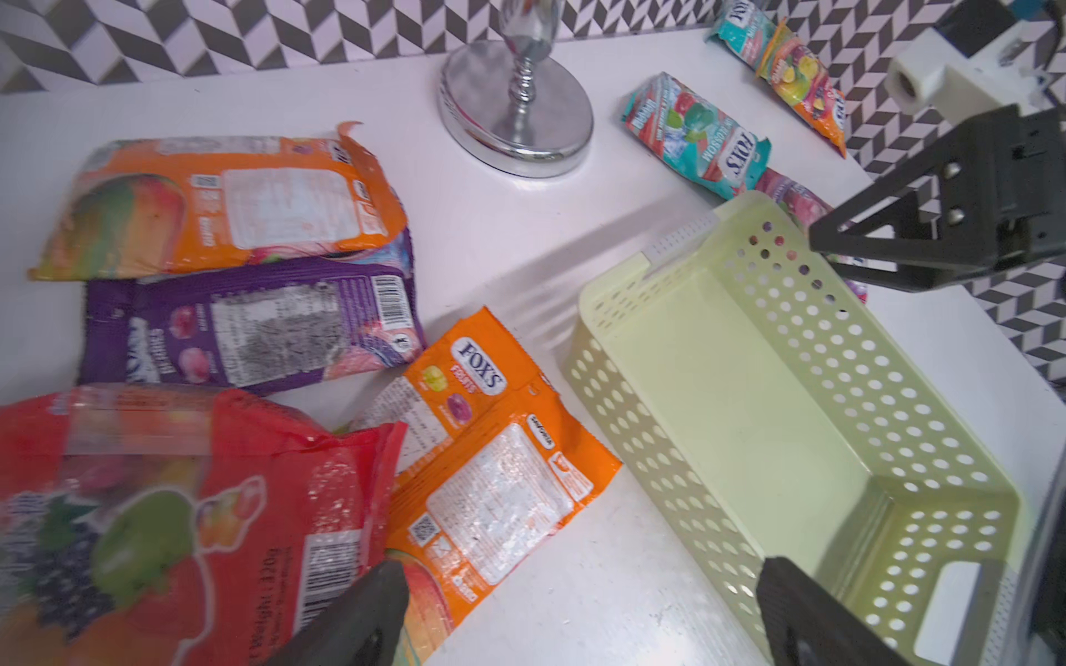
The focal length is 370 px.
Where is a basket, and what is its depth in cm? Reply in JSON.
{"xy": [794, 447], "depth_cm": 30.9}
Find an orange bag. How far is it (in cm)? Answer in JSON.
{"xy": [505, 465], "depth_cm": 21.7}
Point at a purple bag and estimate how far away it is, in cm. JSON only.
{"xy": [286, 324], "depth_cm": 21.6}
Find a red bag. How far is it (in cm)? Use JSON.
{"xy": [194, 516], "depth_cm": 15.0}
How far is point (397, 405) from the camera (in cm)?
22.1
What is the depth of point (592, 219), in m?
0.35
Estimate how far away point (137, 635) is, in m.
0.14
